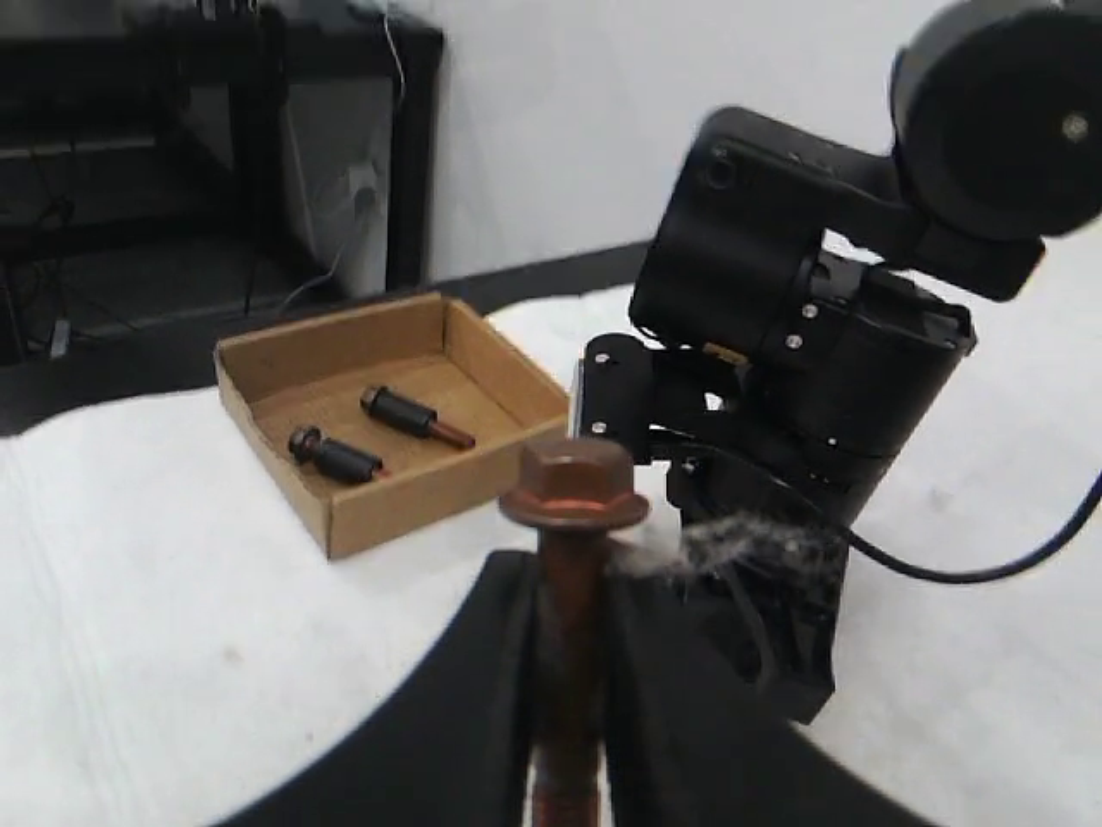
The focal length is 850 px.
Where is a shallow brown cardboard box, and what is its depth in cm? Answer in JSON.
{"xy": [433, 497], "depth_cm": 43.7}
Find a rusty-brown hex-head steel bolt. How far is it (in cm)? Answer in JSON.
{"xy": [569, 500], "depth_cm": 10.6}
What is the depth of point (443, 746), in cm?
7.1
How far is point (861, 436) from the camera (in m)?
0.286
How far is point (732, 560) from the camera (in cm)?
30.8
